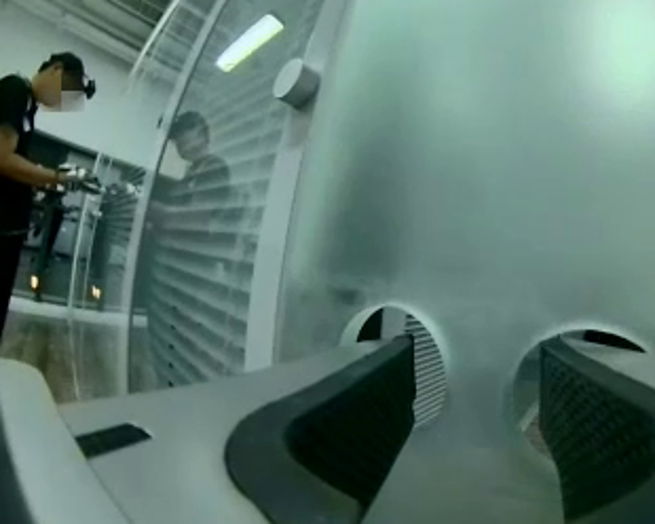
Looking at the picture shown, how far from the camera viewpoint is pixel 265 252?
19.3 centimetres

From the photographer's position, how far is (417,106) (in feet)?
0.392

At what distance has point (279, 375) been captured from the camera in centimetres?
9.2

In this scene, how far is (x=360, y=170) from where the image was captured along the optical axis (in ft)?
0.447

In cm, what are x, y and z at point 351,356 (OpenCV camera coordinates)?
(0.6, 2.9, 10.3)

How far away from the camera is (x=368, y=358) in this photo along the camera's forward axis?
0.101m

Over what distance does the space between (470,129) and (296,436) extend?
110mm

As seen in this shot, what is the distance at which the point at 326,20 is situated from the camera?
0.627 feet

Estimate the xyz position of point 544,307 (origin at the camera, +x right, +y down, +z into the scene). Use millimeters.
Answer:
(69, 19, 90)

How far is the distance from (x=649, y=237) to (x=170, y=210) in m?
0.475

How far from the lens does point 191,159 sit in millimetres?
399

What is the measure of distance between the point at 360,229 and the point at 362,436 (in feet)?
0.254

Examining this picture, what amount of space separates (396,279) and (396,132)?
0.061 meters

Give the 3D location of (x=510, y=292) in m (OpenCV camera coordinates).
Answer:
(0.060, 0.013, 0.098)

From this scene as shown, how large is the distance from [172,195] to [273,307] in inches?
13.02

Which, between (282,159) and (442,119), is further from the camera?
(282,159)

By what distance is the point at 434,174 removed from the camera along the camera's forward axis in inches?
4.53

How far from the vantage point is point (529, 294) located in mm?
93

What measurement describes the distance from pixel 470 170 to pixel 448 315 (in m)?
0.055

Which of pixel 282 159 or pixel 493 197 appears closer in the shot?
pixel 493 197
